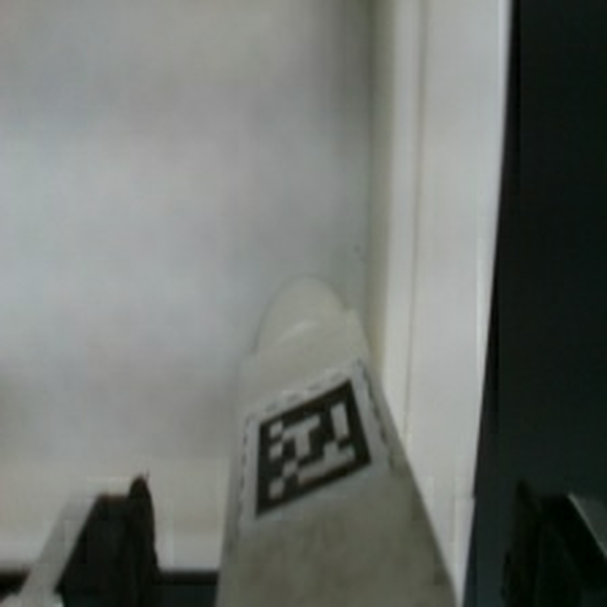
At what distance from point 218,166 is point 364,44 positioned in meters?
0.048

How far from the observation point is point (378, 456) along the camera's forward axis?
0.075 m

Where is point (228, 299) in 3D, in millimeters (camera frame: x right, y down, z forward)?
(-25, 0, 136)

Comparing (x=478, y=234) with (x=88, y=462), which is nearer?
(x=478, y=234)

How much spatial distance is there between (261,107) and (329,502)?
3.05 inches

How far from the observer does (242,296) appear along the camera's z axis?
136mm

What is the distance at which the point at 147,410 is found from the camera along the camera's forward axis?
140 mm

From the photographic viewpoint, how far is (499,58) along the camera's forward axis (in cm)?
10.2

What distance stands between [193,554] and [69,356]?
55 mm

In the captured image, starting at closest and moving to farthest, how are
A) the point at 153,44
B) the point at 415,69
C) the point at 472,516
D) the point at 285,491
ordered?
the point at 285,491 < the point at 415,69 < the point at 153,44 < the point at 472,516

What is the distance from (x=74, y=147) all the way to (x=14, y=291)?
32 millimetres

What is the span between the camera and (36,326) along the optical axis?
133 millimetres

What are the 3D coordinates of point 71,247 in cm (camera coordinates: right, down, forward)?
(-7.1, -0.9, 13.0)

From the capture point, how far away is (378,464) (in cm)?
7.4

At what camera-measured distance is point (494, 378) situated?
147 millimetres

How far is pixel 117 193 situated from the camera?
128 mm

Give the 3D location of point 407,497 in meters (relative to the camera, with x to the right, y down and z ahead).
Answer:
(0.016, 0.018, 0.067)

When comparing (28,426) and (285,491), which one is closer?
(285,491)

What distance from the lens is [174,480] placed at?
13.4 centimetres

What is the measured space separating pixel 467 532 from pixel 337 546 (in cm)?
7.4

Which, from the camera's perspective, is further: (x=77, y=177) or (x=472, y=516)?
(x=472, y=516)

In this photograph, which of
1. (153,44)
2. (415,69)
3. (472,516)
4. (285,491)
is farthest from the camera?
(472,516)

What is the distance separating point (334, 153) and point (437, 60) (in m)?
0.037
